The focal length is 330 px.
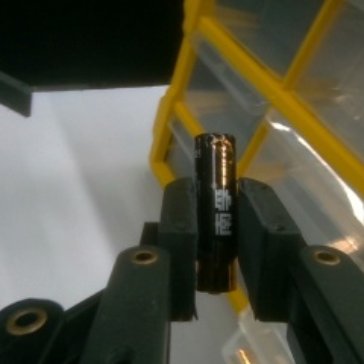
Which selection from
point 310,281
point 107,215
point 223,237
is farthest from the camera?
point 107,215

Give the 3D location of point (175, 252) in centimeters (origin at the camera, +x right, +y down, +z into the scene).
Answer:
(-0.1, 1.6, 7.4)

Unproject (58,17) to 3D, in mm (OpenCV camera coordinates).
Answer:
(-176, -235, 469)

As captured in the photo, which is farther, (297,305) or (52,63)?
(52,63)

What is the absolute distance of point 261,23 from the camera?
0.26m

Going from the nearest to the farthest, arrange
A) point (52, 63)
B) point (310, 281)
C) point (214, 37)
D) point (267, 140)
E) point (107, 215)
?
1. point (310, 281)
2. point (267, 140)
3. point (214, 37)
4. point (107, 215)
5. point (52, 63)

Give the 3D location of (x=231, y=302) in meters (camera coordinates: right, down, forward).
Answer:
(0.052, 0.126, 0.344)

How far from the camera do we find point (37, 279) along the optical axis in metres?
0.32

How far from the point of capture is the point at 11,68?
0.47 m

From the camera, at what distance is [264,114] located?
0.829 ft

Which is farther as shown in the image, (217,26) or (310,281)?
(217,26)

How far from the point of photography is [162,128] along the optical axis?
0.40 meters

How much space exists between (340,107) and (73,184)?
0.31 meters

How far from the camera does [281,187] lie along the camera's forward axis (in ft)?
0.89

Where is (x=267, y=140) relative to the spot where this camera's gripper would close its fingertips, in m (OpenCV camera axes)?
(0.061, -0.041, 0.158)

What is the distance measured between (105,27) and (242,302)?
435mm

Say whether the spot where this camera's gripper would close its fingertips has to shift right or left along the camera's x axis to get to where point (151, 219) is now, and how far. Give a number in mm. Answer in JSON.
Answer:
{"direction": "left", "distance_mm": 47}

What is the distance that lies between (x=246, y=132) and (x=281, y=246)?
22.4cm

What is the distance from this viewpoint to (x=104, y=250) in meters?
0.35

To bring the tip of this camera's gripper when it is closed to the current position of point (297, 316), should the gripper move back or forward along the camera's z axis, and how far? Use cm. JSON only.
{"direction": "back", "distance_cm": 4.2}

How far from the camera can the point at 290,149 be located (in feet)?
0.79

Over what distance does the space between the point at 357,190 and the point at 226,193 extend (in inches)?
5.58

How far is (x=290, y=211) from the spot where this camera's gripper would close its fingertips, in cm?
17.3

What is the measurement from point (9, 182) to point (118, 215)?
131 millimetres

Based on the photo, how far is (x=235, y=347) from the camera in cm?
18.8

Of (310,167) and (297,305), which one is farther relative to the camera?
(310,167)

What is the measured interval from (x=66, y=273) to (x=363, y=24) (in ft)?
1.04
